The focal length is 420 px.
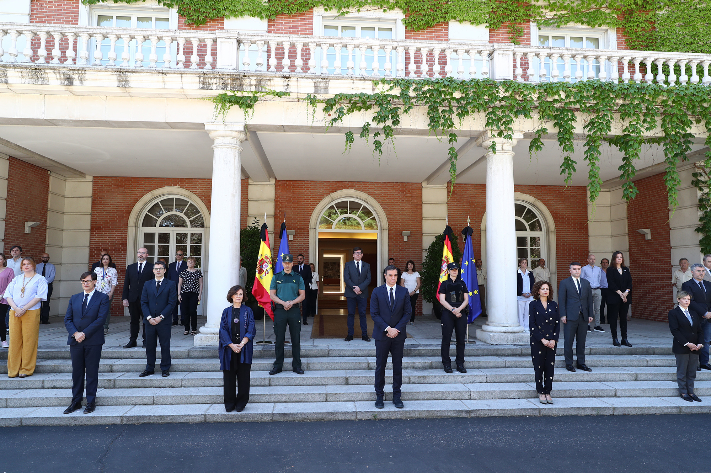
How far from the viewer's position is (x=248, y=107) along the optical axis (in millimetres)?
6965

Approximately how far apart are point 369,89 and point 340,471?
18.7 feet

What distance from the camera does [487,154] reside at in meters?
7.54

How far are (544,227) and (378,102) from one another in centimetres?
758

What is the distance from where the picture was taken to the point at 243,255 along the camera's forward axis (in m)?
10.2

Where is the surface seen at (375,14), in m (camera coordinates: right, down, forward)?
(0.47, -5.15, 9.72)

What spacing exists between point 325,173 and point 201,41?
446cm

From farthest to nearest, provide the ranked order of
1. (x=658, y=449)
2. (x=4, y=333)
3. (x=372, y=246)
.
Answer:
(x=372, y=246), (x=4, y=333), (x=658, y=449)

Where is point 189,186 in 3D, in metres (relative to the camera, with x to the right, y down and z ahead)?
(-4.58, -1.37, 11.55)

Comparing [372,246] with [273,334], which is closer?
[273,334]

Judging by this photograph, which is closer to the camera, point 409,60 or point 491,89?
point 491,89

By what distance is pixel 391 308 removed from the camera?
16.5 feet

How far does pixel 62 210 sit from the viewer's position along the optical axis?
1104 cm

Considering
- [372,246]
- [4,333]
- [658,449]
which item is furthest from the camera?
[372,246]

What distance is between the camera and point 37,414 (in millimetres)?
4730

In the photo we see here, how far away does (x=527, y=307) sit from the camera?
8.20 meters

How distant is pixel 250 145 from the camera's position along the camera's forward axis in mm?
8156

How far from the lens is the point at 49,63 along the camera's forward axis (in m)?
6.62

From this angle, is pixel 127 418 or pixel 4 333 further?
pixel 4 333

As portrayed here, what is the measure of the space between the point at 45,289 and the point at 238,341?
3.22m

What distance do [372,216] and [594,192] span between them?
5.94 m

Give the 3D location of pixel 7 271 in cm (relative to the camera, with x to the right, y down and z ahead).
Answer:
(-533, 53, 641)

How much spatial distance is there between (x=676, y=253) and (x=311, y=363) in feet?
30.1
